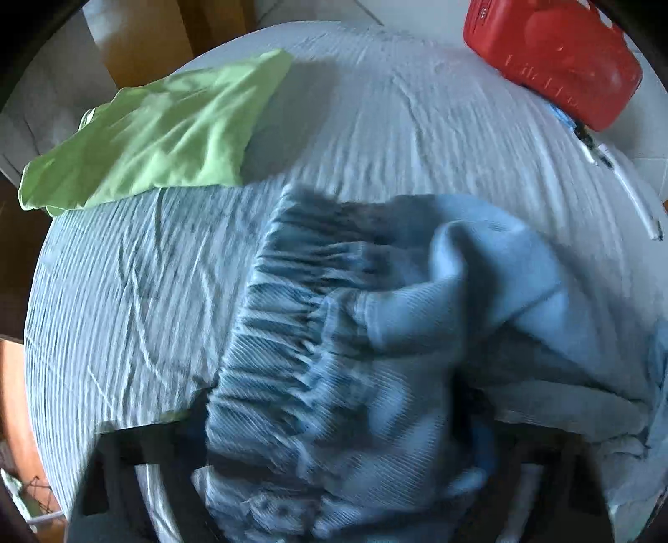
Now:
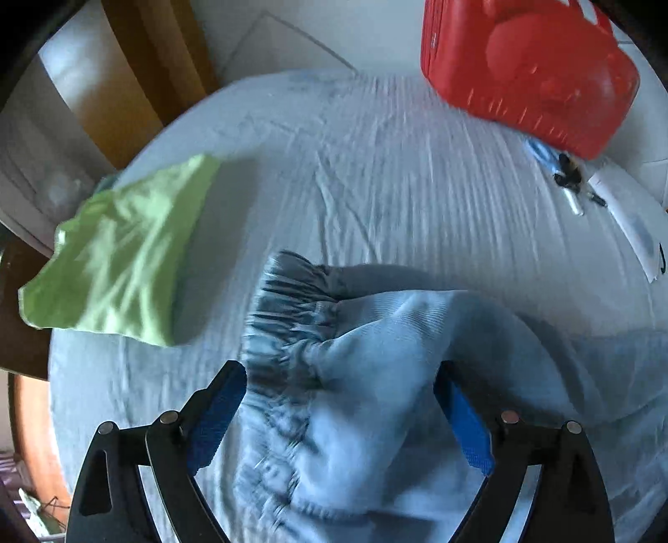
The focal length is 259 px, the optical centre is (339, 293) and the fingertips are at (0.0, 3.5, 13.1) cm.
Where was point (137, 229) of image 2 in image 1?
[202, 91]
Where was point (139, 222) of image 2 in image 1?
[204, 88]
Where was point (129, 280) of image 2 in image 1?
[192, 123]
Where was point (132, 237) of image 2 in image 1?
[196, 95]
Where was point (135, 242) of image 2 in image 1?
[200, 98]
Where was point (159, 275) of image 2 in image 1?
[238, 113]
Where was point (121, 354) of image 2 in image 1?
[149, 213]
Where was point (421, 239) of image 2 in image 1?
[491, 135]
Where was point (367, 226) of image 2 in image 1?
[447, 117]
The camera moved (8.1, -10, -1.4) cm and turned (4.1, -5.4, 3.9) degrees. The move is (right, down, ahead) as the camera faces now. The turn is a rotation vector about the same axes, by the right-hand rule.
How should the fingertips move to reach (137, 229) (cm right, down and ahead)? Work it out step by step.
Match in image 1: (202, 91)
Lens distortion: too large to triangulate
Depth by eye ~ 20.1 cm
Right of the camera ~ -20.9 cm
Down from the camera ~ -6.5 cm
From the fingertips = (right, down, depth) - fingertips = (-20.9, -6.5, 20.1) - (0.0, 3.5, 13.1) = (-20.9, -10.0, 7.0) cm
Between the fingers? no
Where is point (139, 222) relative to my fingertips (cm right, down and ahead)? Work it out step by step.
Match in image 1: (204, 88)
Lens distortion: too large to triangulate
Depth by eye ~ 20.6 cm
Right of the camera ~ -21.2 cm
Down from the camera ~ -7.5 cm
From the fingertips = (right, down, depth) - fingertips = (-21.2, -7.5, 20.6) - (0.0, 3.5, 13.1) = (-21.2, -11.0, 7.5) cm
Between the fingers? no
